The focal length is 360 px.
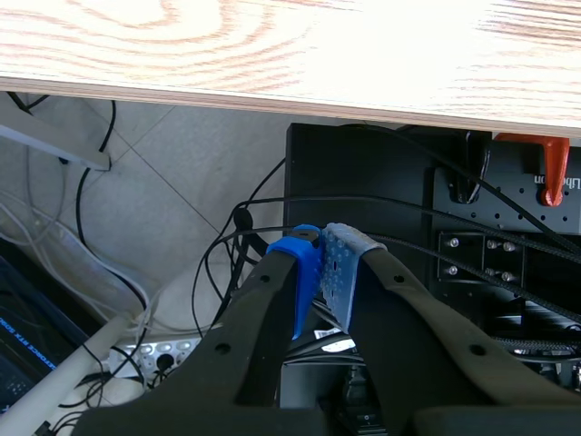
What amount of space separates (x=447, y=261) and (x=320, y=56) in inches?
12.39

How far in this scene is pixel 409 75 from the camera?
0.473 feet

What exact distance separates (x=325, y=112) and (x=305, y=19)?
3.5 centimetres

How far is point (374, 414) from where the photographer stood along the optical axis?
1.128 feet

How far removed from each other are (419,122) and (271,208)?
0.72 m

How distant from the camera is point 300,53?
0.14 meters

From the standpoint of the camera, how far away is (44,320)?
2.361 feet

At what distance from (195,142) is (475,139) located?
639 mm

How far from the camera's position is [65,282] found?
2.652 feet

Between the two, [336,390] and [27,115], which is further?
[27,115]

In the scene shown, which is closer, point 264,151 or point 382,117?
point 382,117

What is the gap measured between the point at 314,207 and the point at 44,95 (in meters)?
0.76

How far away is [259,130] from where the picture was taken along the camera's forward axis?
0.87 meters

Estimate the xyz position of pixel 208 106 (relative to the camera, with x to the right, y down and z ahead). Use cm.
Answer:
(-3.5, -4.9, 14.9)

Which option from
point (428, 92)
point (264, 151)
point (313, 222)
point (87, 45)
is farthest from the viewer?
point (264, 151)

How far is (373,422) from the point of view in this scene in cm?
33.3

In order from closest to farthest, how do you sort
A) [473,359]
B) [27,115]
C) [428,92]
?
[473,359] < [428,92] < [27,115]

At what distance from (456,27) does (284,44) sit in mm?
73

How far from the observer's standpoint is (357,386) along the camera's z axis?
0.36 metres

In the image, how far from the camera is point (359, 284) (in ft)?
0.33

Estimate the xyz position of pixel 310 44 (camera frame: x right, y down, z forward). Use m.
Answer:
(0.006, -0.069, 0.136)

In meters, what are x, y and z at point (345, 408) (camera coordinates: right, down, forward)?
(0.052, 0.185, 0.357)
